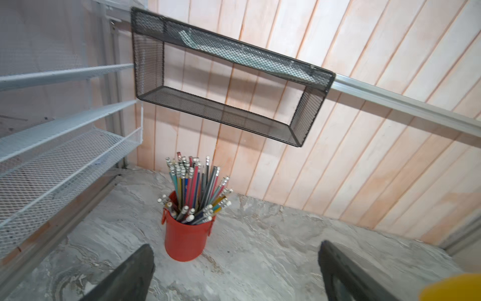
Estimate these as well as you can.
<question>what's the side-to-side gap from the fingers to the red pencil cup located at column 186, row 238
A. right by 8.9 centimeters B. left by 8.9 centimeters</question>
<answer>B</answer>
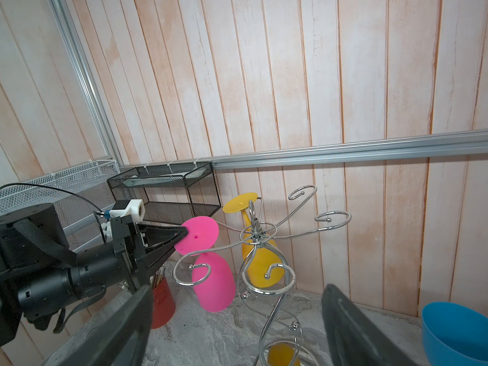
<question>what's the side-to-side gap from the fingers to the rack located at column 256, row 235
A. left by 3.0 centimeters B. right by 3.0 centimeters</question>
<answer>B</answer>
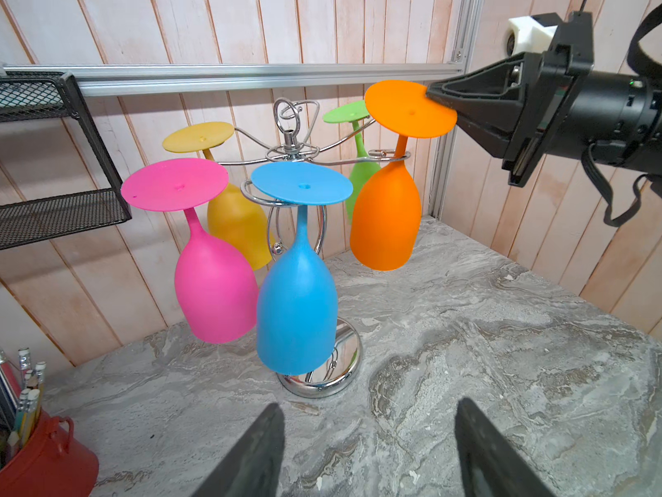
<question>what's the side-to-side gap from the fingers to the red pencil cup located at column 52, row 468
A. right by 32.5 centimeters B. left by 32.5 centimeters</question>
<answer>B</answer>
